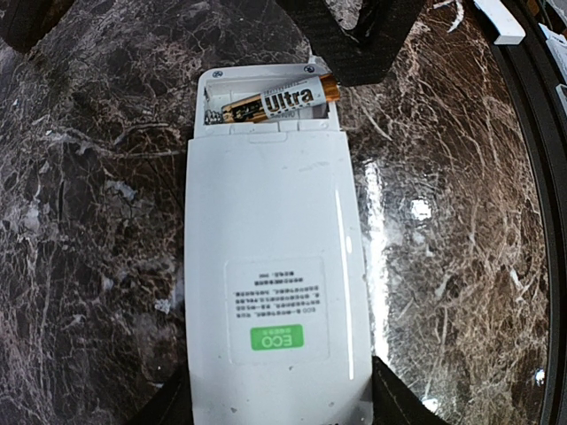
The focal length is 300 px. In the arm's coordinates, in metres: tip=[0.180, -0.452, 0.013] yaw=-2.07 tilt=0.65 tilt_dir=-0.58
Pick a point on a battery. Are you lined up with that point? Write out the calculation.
Battery: at (312, 92)
Going straight down, the gripper lands at: (283, 374)
Error right in the image: about 0.010 m
Error up in the image: about 0.094 m
Image right, in the arm's axes = (cos(yaw), sin(yaw)) = (cos(-2.07), sin(-2.07)) = (-0.479, -0.878)
Image up, in the arm's axes = (-sin(yaw), cos(yaw)) = (0.878, -0.479)
Move = error right * image right + error up * image up = 0.010 * (-0.479, -0.878) + 0.094 * (0.878, -0.479) = (0.078, -0.054) m
Goal = tip + move = (0.180, -0.452) + (0.078, -0.054) = (0.258, -0.506) m
Distance to move = sqrt(0.078^2 + (-0.054)^2) = 0.095 m
Lined up (within 0.02 m)? 0.095 >= 0.02, so no
